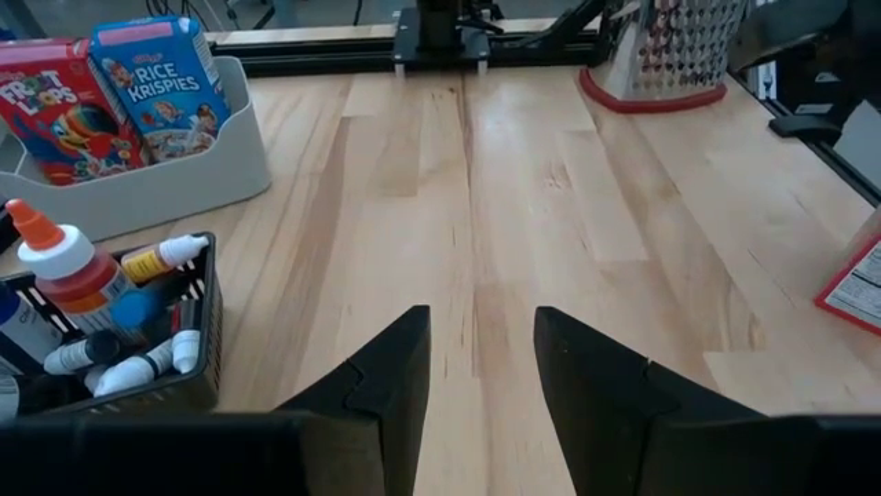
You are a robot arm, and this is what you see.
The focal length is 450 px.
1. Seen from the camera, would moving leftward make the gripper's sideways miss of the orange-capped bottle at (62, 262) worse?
no
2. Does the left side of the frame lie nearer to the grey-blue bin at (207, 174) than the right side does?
yes
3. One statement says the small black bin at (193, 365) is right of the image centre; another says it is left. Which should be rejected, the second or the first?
the first
